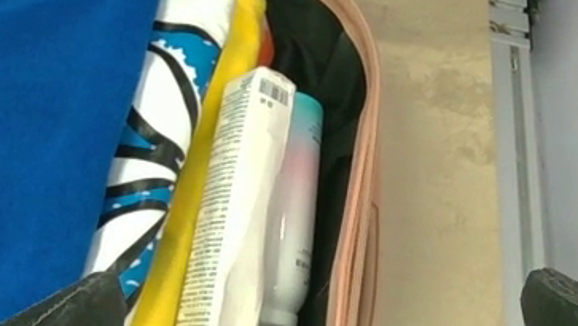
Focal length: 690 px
### What's the z-distance of the bottle at (296, 204) from the camera in mm?
381mm

### More than 200mm between the camera and the spot at pixel (139, 153)? Return a boolean.
true

### Need to know if the spot at pixel (483, 10) is further from the camera than the spot at pixel (69, 94). Return a boolean.
true

### What depth does the camera see the spot at pixel (124, 156) at in mm?
351mm

### How far is the spot at pixel (257, 19) from where the picture was taken in mm?
423mm

### Camera distance of the spot at pixel (70, 91) in mm?
352mm

### The spot at pixel (569, 147) — depth in mm?
550mm

### Please give distance of the bottle at (296, 204) from the spot at pixel (257, 19). Give it in mm.
120mm

